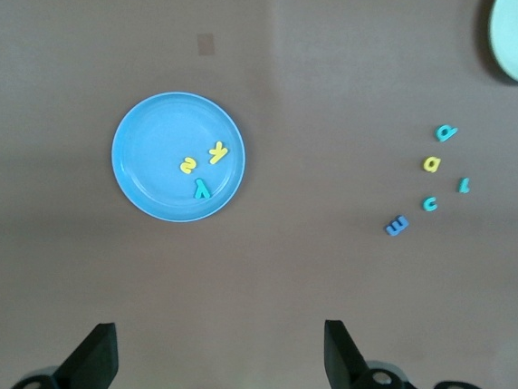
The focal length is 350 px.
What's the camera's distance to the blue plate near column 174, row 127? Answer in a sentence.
In this image, the depth of the blue plate near column 174, row 127 is roughly 0.535 metres.

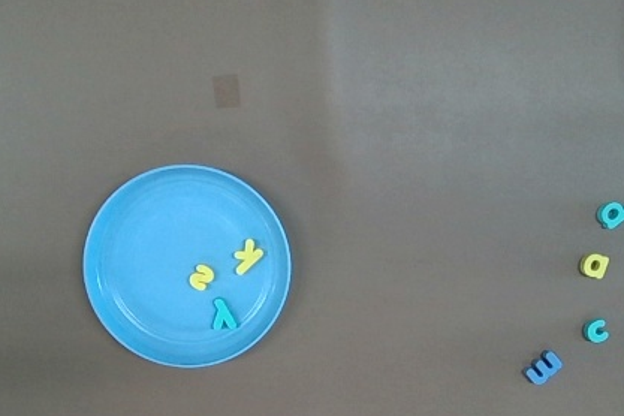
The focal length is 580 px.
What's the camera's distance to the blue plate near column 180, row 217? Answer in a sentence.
In this image, the depth of the blue plate near column 180, row 217 is roughly 0.567 metres.

